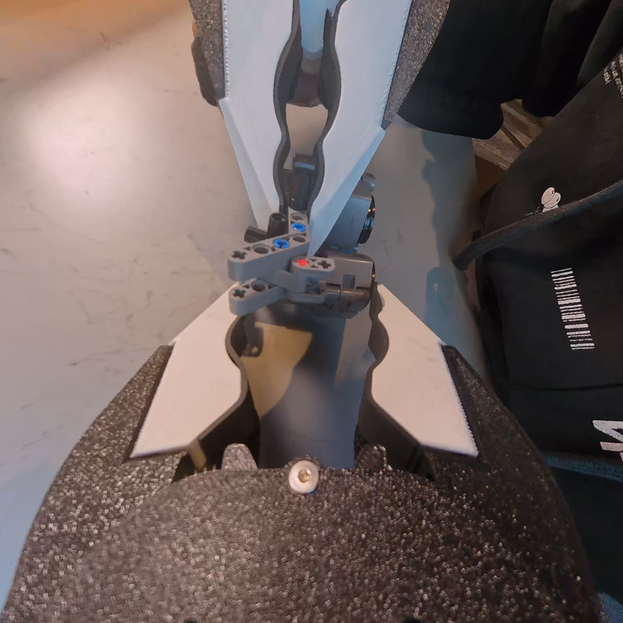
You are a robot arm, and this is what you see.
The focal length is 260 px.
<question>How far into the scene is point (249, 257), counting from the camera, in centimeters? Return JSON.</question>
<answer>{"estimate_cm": 8.5}</answer>
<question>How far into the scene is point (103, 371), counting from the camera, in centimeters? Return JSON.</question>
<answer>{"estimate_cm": 12.0}</answer>
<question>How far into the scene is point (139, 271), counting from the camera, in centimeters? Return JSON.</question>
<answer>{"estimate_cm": 13.7}</answer>
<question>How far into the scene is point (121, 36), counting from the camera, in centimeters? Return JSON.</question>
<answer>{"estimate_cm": 17.2}</answer>
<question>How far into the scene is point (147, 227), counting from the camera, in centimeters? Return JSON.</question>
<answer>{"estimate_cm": 14.5}</answer>
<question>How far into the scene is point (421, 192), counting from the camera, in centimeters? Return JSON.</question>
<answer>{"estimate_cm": 24.5}</answer>
